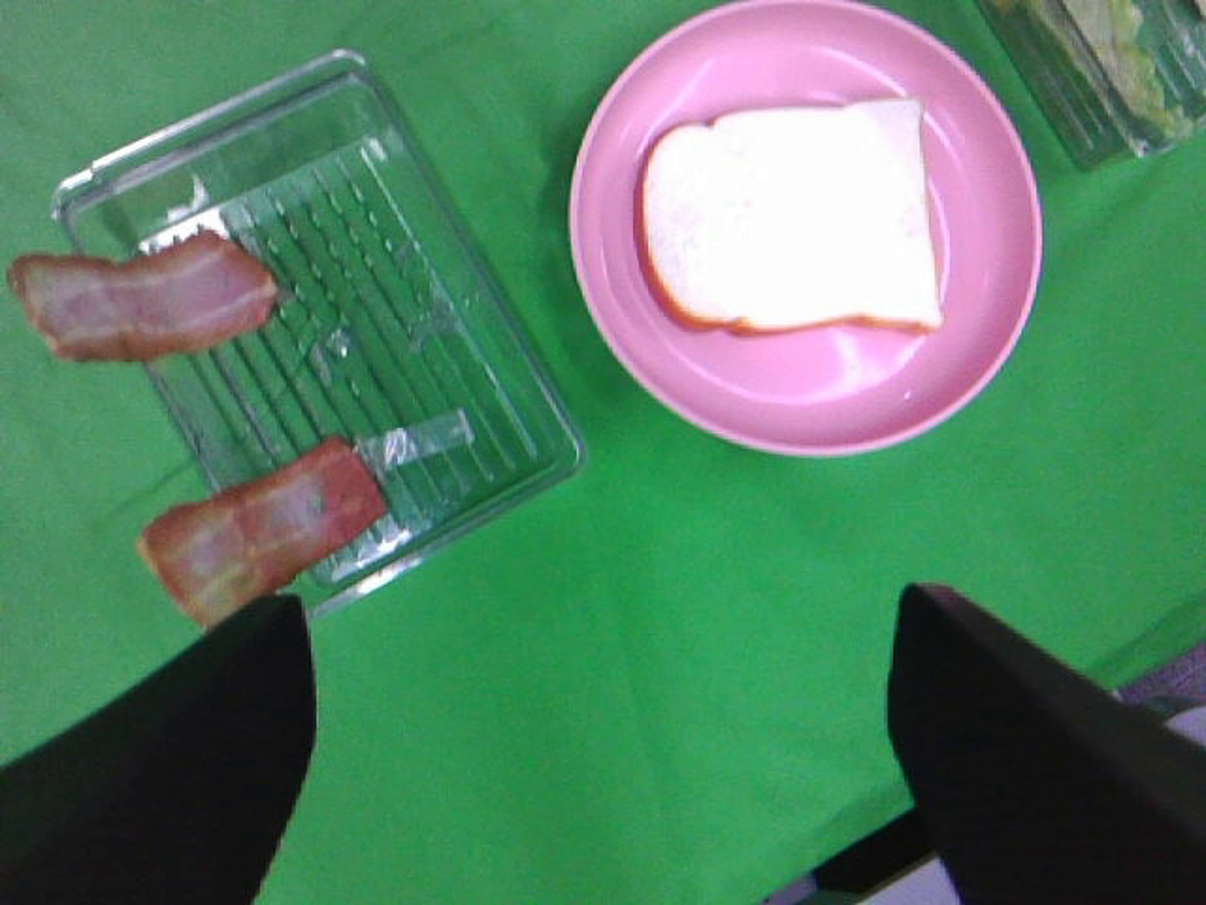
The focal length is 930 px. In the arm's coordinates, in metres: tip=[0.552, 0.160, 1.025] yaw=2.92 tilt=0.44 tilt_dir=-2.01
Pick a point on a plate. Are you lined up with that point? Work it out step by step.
Plate: at (822, 391)
Going straight down, the gripper lands at: (519, 522)
Error right in the image ≈ 0.138 m
Error up in the image ≈ 0.062 m
Image right, in the arm's axes = (cos(yaw), sin(yaw)) = (cos(2.92), sin(2.92)) = (-0.976, 0.220)
Image up, in the arm's axes = (-sin(yaw), cos(yaw)) = (-0.220, -0.976)
Move = error right × image right + error up × image up = 0.138 × (-0.976, 0.220) + 0.062 × (-0.220, -0.976) = (-0.148, -0.030) m
New position = tip + move = (0.552, 0.160) + (-0.148, -0.030) = (0.404, 0.130) m
Length of the move = √((-0.148)² + (-0.030)²) = 0.151 m
Lined up (within 0.02 m)? 0.151 ≥ 0.02, so no
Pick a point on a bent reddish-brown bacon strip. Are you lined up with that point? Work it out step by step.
Bent reddish-brown bacon strip: at (223, 551)
Going straight down, the gripper lands at: (519, 522)
Error right in the image ≈ -0.106 m
Error up in the image ≈ -0.006 m
Image right, in the arm's axes = (cos(yaw), sin(yaw)) = (cos(2.92), sin(2.92)) = (-0.976, 0.220)
Image up, in the arm's axes = (-sin(yaw), cos(yaw)) = (-0.220, -0.976)
Move = error right × image right + error up × image up = -0.106 × (-0.976, 0.220) + (-0.006) × (-0.220, -0.976) = (0.105, -0.017) m
New position = tip + move = (0.552, 0.160) + (0.105, -0.017) = (0.657, 0.143) m
Length of the move = √(0.105² + (-0.017)²) = 0.106 m
Lined up (within 0.02 m)? 0.106 ≥ 0.02, so no
